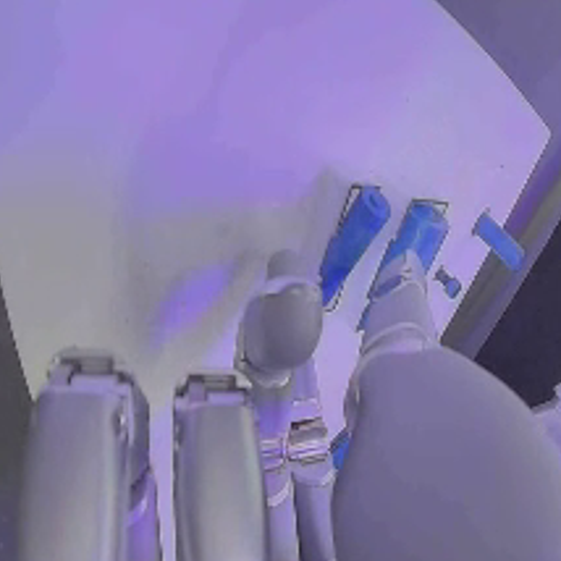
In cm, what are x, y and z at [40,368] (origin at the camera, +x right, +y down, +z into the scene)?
(-7.9, 1.9, 10.1)

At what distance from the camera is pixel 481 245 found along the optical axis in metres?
0.30

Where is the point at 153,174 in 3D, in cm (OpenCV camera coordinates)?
(-3.6, -2.5, 9.9)

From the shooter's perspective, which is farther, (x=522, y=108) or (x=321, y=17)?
(x=522, y=108)

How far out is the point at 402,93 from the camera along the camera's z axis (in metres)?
0.14

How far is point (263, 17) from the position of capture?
0.305 ft

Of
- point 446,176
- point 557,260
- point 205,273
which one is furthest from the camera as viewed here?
point 557,260

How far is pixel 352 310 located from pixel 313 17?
116mm

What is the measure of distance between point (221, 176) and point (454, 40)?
0.385 feet

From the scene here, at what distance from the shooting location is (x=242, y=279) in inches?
5.55

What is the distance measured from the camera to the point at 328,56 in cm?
11.1

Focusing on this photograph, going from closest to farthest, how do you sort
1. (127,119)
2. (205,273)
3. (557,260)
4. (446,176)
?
1. (127,119)
2. (205,273)
3. (446,176)
4. (557,260)

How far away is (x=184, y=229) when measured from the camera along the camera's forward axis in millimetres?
114

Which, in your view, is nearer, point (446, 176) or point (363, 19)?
point (363, 19)

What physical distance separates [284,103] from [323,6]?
28 millimetres

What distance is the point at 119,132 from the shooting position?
87mm

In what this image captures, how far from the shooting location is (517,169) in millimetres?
257

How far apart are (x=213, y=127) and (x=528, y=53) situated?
207 millimetres

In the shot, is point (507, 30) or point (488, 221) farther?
point (488, 221)

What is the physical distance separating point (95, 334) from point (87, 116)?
0.182ft

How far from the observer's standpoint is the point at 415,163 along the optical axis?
0.17 metres

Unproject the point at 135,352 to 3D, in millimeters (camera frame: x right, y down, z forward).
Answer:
(-53, 19, 124)
